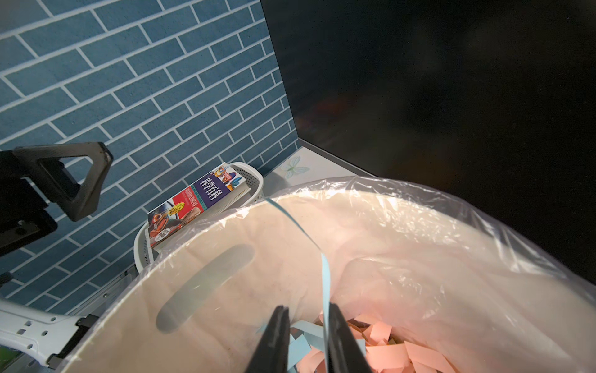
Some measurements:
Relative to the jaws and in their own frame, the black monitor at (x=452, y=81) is 11.9 cm to the right, 8.7 cm up and 12.3 cm forward.
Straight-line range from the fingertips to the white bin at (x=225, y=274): 11.6 cm.
